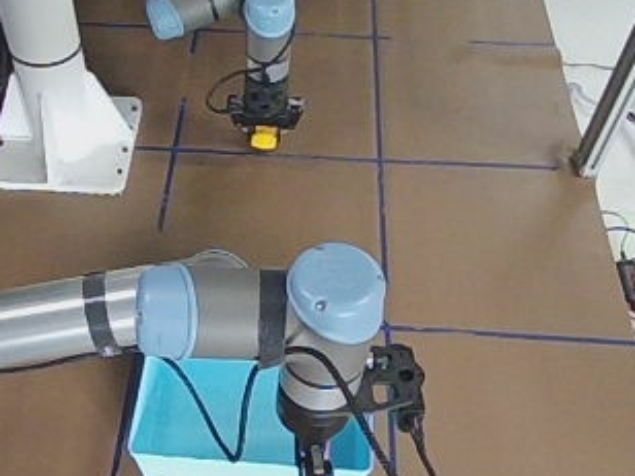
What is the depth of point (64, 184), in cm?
141.3
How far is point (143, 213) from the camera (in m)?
1.380
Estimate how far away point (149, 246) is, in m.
1.343
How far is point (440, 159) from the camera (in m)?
1.470
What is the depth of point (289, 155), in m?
1.474
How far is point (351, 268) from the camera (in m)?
0.576
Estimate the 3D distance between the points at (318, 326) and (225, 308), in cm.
7.2
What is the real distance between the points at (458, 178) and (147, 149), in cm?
59.8
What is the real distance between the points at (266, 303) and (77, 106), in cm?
93.2
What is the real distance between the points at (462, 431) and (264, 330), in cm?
63.8
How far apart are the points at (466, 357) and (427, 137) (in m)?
0.526
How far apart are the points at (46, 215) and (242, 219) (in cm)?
35.6
